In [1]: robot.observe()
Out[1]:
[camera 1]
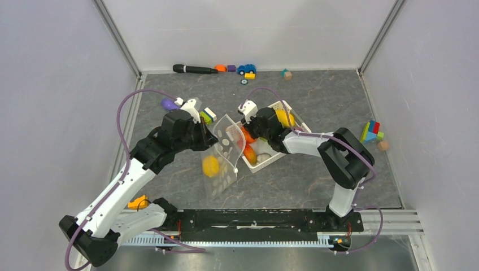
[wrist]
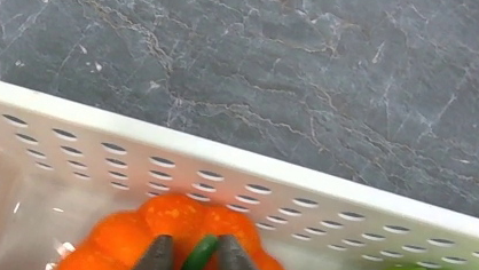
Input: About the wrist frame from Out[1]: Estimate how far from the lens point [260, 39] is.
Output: Roughly 24.1 centimetres
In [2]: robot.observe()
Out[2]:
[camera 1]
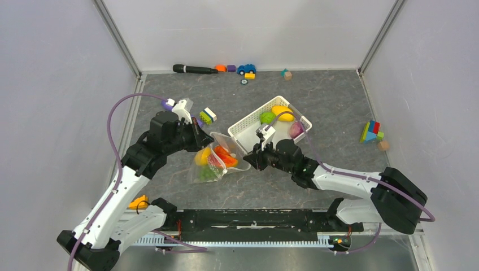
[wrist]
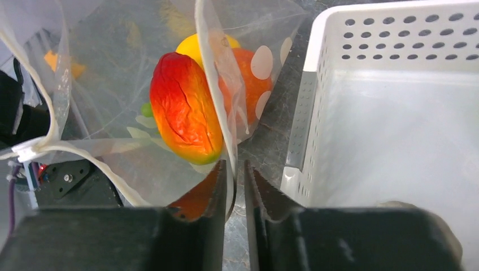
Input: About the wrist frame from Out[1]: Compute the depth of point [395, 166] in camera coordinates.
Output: Roughly 23.6 centimetres
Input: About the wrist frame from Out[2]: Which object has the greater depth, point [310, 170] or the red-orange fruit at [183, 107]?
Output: Point [310, 170]
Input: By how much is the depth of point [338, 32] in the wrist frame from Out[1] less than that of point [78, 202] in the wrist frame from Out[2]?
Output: 8.1 centimetres
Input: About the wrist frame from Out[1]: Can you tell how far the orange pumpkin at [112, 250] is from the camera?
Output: Roughly 14.7 centimetres
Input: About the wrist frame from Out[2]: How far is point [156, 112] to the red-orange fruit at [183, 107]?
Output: Roughly 2.9 centimetres
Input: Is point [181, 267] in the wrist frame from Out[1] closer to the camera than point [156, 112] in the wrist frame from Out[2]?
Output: Yes
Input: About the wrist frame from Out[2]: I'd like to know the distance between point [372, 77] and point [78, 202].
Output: Roughly 39.9 centimetres
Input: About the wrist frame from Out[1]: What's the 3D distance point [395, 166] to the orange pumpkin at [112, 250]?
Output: Roughly 14.4 centimetres
